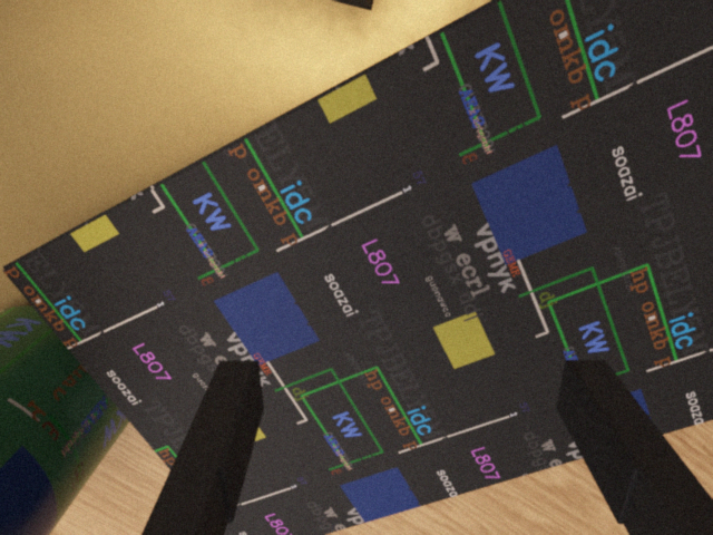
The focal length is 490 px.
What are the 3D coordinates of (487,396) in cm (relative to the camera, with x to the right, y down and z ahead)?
(4.5, 4.4, 16.7)

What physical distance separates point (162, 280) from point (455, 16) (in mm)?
124

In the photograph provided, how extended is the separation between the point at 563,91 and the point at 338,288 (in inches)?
3.29

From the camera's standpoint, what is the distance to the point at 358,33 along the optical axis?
0.509 feet

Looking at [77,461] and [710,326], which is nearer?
[710,326]

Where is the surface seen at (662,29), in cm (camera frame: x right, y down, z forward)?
(7.5, -5.8, 11.9)

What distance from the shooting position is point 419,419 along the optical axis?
0.17 metres

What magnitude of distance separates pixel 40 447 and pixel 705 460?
0.870 ft

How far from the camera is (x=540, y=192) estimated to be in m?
0.14

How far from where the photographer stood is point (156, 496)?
0.25 metres

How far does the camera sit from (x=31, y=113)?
17.2 centimetres

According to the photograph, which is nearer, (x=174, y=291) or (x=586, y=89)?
(x=586, y=89)

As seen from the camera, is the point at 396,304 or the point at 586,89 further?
the point at 396,304

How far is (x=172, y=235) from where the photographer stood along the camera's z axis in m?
0.15

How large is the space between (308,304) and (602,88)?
103 mm

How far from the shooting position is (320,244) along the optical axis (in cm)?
14.8

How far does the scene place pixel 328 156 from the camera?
0.14 m

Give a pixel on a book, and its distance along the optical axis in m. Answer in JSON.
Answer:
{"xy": [420, 262], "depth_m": 0.148}
